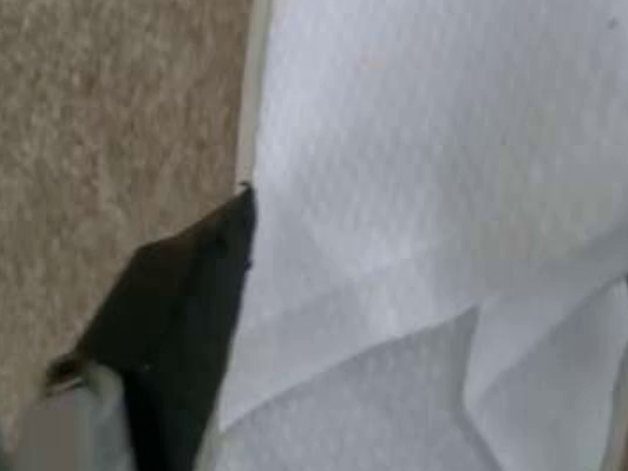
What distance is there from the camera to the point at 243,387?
0.140m

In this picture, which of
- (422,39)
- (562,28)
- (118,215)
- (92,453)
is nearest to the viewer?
(92,453)

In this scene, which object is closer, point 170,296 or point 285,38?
point 170,296

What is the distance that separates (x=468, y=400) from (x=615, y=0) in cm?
6.9

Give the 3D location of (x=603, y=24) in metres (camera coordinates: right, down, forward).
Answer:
(0.050, -0.027, 0.091)

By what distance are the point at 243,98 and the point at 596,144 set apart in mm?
92

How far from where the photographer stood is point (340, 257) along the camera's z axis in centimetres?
12.9

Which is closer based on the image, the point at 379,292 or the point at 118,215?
the point at 379,292

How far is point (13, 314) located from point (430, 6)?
0.406 feet

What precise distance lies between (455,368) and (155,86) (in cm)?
9.7

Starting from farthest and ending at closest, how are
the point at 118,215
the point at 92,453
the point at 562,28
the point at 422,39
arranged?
the point at 118,215 > the point at 422,39 > the point at 562,28 > the point at 92,453

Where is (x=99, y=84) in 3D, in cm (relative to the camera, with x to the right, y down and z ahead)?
(-5.8, -3.1, 16.2)

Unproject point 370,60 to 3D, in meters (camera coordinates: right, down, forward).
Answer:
(0.013, -0.030, 0.128)

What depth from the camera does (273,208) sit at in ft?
0.459

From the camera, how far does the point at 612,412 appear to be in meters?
0.125

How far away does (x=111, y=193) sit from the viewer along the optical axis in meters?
0.158

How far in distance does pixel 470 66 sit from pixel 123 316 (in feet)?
0.241

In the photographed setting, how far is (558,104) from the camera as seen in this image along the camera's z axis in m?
0.097

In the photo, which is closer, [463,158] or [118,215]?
[463,158]

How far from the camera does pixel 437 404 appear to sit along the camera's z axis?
127mm

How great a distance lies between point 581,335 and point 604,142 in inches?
1.90

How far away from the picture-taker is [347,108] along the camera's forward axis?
130mm

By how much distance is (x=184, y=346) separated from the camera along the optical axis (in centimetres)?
9.8
